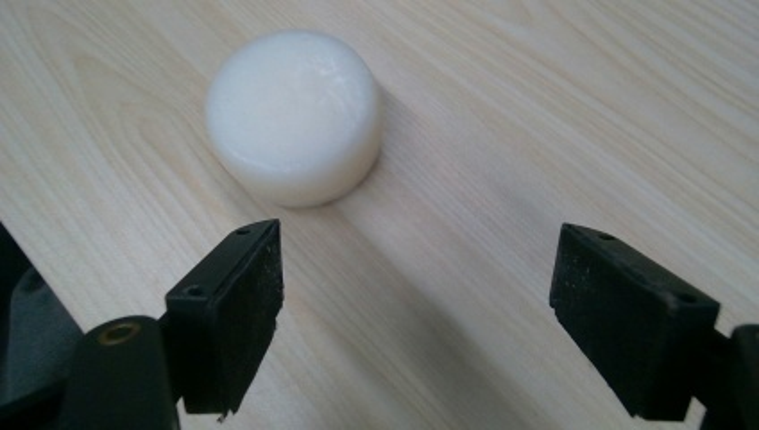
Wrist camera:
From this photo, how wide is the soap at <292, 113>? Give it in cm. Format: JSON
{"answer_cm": 6.7}
